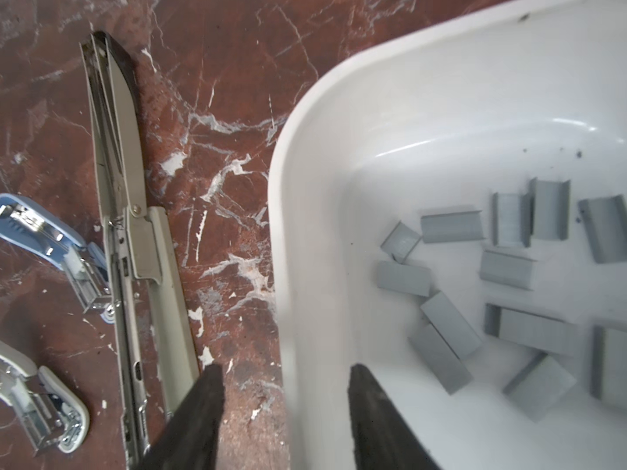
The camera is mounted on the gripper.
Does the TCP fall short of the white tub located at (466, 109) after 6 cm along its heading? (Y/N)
Y.
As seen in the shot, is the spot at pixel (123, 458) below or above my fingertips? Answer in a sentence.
The spot at pixel (123, 458) appears below the fingertips in the shot.
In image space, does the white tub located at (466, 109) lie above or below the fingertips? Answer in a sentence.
The white tub located at (466, 109) appears above the fingertips in the 2D image.
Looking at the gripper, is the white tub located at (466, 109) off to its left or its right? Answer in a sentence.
Relative to the gripper, the white tub located at (466, 109) is on the right.
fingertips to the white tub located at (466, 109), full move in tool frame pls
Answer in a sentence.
The gripper should go 9.4 cm right, 6.3 cm up and 9.0 cm forward.
